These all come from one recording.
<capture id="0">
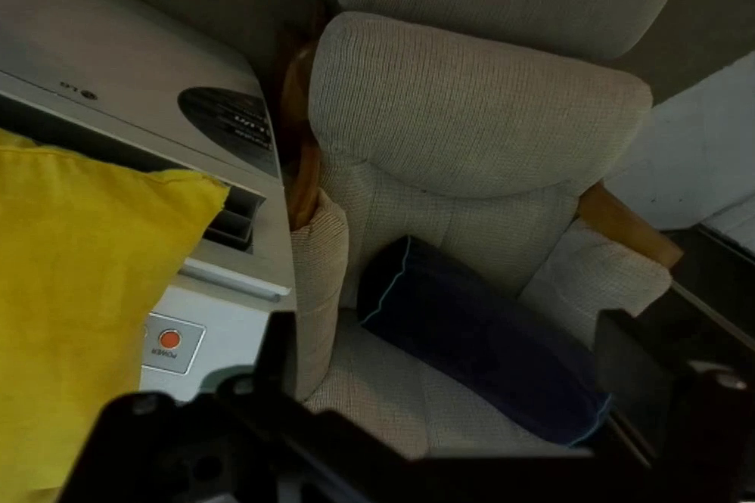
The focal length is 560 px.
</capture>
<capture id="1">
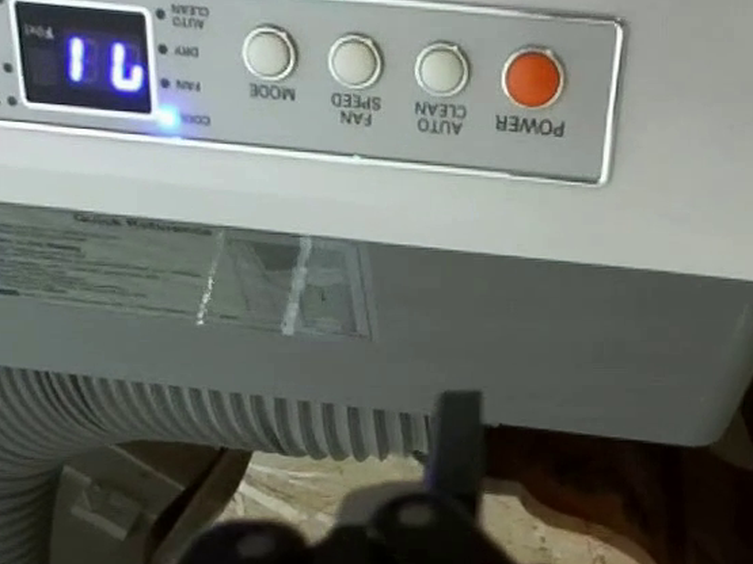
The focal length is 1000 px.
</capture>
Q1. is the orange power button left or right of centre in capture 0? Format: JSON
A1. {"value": "left"}

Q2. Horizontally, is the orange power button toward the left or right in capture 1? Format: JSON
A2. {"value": "right"}

